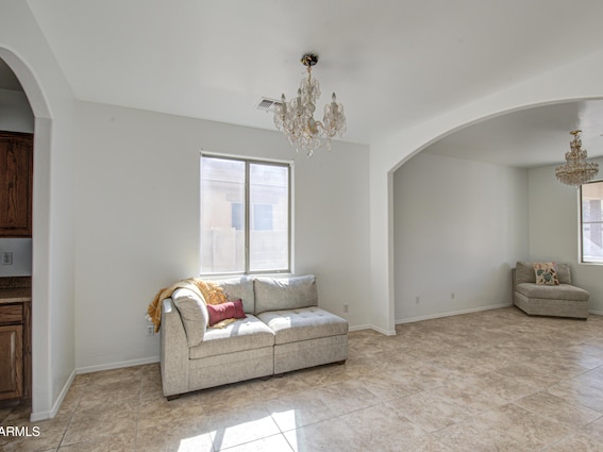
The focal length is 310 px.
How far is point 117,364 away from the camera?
3.34m

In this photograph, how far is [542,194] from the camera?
6466 mm

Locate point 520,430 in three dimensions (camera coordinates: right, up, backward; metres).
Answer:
(1.63, -1.52, -2.25)

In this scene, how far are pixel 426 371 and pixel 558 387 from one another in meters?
1.17

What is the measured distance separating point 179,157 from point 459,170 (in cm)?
492

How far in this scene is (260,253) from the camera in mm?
4176

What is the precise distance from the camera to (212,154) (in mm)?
3899

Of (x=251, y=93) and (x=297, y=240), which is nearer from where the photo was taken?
(x=251, y=93)

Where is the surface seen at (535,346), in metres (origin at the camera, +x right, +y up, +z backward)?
(3.10, -1.59, -4.01)

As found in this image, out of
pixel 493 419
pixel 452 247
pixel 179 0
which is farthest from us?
pixel 452 247

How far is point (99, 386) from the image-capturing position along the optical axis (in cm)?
294

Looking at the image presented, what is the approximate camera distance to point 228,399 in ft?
8.95

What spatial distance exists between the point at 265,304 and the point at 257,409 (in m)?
1.31

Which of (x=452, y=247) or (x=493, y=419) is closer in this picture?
(x=493, y=419)

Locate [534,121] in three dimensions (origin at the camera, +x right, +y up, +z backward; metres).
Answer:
(2.97, 1.33, -3.86)

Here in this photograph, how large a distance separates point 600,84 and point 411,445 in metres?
3.05

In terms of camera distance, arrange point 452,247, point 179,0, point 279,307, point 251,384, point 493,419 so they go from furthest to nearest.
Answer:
point 452,247 → point 279,307 → point 251,384 → point 493,419 → point 179,0

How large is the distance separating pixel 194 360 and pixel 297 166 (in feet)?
8.93

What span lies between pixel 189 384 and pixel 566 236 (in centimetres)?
732

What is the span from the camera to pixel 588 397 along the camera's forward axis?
2.71 m

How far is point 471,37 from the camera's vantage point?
2.23 meters

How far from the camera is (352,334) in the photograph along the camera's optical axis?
4479 mm

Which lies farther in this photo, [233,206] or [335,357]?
[233,206]
